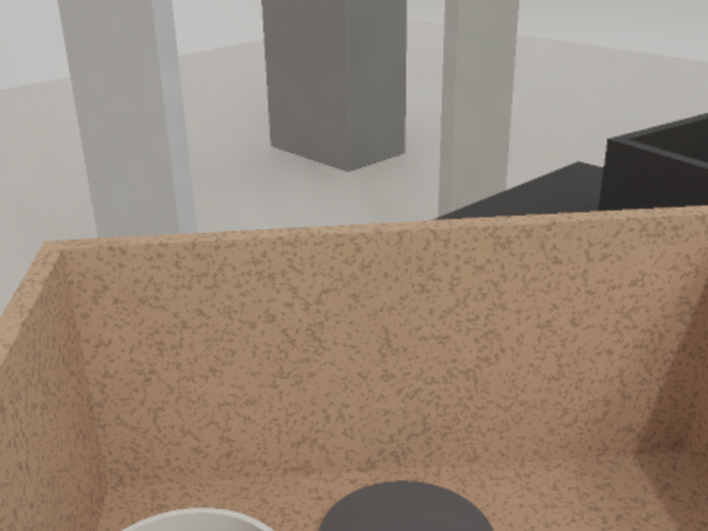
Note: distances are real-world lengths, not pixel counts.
Prompt: how far the point at (658, 135) from the point at (413, 211)
Response: 219.7 centimetres.

Prompt: How far from the camera would you say the point at (71, 363) is?
Response: 46.4 centimetres.

Prompt: distance from the point at (509, 476) to the point at (162, 336)?
Response: 23.5 centimetres.

Prompt: The point at (658, 169) and the point at (71, 363): distance?
Response: 40.1 centimetres.

Prompt: Would you say the point at (663, 145) sits under 100 centimetres away from the camera?
Response: Yes.

Prompt: Tell me which of the point at (509, 476) and the point at (413, 211) is more distant from the lens.
Response: The point at (413, 211).

Prompt: In this picture, how far from the camera is the point at (658, 135)?
Response: 63.5 centimetres.

